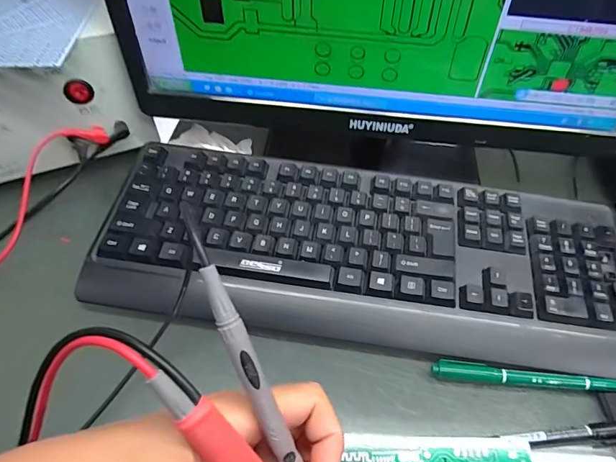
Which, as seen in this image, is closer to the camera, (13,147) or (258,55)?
(258,55)

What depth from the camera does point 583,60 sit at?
1.015 feet

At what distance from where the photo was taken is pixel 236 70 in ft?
1.167

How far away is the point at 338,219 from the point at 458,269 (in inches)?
4.18

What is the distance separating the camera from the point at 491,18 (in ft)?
0.985

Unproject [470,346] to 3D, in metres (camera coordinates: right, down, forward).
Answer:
(0.124, 0.088, 0.294)

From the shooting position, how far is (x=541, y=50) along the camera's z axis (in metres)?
0.310

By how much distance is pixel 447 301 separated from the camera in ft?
0.986

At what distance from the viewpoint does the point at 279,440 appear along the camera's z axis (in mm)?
164

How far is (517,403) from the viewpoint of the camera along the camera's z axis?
0.277 meters

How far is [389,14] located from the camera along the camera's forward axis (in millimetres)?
309

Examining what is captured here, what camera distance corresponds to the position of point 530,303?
29.7 centimetres

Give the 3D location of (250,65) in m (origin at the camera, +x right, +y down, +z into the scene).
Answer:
(-0.047, -0.137, 0.350)

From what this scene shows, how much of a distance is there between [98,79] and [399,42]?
0.860ft

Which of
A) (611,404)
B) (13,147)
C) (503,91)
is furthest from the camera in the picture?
(13,147)

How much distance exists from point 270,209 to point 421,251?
0.431ft

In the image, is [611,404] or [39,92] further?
[39,92]

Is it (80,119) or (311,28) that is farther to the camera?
(80,119)

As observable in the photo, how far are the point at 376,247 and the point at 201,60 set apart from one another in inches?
8.44

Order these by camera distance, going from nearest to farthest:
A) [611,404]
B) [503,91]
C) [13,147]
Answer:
[611,404], [503,91], [13,147]

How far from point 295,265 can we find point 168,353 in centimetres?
11.3

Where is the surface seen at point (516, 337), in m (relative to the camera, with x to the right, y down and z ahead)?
(0.157, 0.080, 0.289)

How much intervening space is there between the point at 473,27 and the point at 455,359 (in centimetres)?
25.1
